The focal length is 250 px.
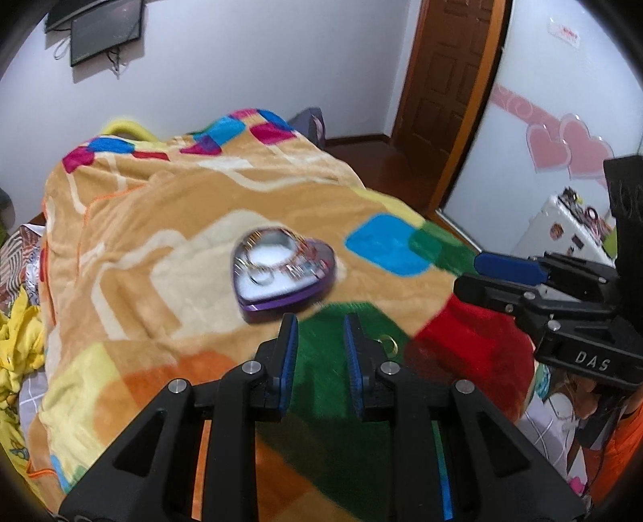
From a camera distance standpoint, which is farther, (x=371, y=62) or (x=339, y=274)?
(x=371, y=62)

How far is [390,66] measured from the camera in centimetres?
149.1

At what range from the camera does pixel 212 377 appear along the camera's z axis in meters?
0.166

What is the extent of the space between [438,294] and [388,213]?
0.478 feet

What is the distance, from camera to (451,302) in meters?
0.224

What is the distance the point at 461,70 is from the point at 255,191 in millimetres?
1810

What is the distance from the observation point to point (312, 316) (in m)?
0.215

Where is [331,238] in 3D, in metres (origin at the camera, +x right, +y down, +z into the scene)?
(0.011, -0.024, 0.290)

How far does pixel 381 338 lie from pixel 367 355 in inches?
4.93

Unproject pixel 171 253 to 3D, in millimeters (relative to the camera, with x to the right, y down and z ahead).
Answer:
(-175, -7, 249)

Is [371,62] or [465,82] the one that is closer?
[465,82]

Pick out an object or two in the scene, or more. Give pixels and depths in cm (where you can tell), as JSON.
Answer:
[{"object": "purple heart-shaped tin", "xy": [283, 276], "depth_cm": 21.8}, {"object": "blanket", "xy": [160, 240], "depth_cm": 25.1}, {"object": "gold ring", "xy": [388, 341]}, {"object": "white suitcase", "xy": [563, 233]}]

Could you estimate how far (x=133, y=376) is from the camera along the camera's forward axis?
0.132 meters

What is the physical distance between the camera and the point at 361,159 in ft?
5.796

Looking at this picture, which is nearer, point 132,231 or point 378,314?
point 378,314

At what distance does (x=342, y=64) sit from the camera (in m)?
1.316

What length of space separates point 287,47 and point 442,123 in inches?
47.83

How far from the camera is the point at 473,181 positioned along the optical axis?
98.7cm
